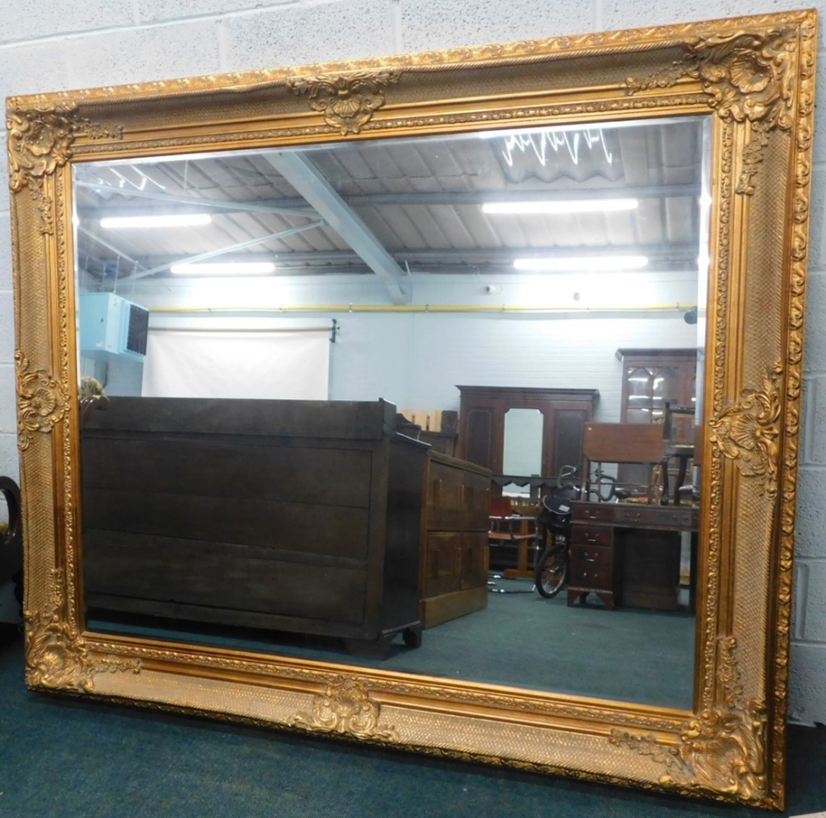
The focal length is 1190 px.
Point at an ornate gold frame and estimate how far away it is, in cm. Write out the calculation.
Location: (735, 386)
Opposite edges: (18, 329), (793, 433)
Size in the image = sqrt((793 - 18)^2 + (433 - 329)^2) = 782 px
True size ≈ 149.3 cm
Distance from the camera = focal length * true size / size in the image = 1190 * 149.3 / 782 = 227.2 cm
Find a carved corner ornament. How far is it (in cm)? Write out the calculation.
Location: (739, 86)
Opposite edges: (686, 40), (789, 129)
Size in the image = sqrt((789 - 686)^2 + (129 - 40)^2) = 136 px
True size ≈ 24.8 cm
Distance from the camera = focal length * true size / size in the image = 1190 * 24.8 / 136 = 217.0 cm
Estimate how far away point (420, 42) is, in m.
2.47
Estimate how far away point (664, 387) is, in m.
2.27
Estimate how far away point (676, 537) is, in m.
2.25
